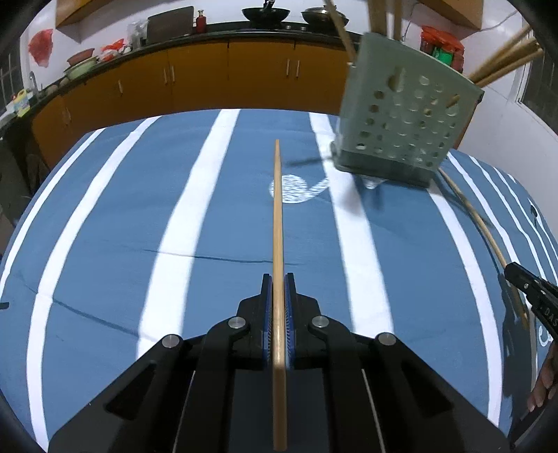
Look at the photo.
40 cm: is the thin wooden chopstick @ (277, 209) farther than that from the camera? no
How far off is the spot at pixel (194, 235) from whoever took this picture in centimeters? 15.0 cm
Which is nearer in depth, the spot at pixel (428, 300) or the pale green perforated utensil holder @ (404, 122)? the spot at pixel (428, 300)
How far into the scene is the spot at pixel (125, 221), counting from the camera in centimeters? 15.1 cm
